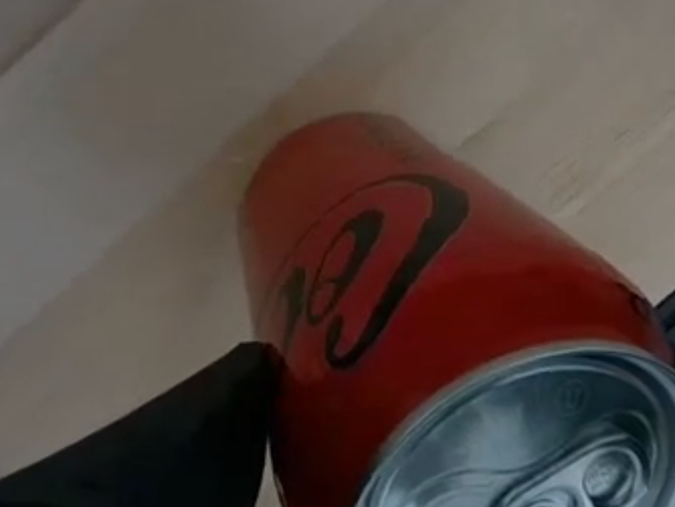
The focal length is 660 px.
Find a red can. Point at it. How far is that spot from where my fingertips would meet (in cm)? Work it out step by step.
Where the fingertips would meet: pixel (486, 379), depth: about 11.0 cm
Red can: pixel (421, 340), depth: about 8.2 cm
Ahead = object depth - fingertip depth = 8.2 - 11.0 = -2.8 cm
Right of the fingertips: about -1.1 cm
Down from the fingertips: about -1.0 cm
Distance = sqrt(ahead^2 + right^2 + down^2) = sqrt((-2.8)^2 + (-1.1)^2 + (-1.0)^2) = 3.2 cm
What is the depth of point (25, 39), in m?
0.162
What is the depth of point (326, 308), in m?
0.095
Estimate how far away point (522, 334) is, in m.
0.080
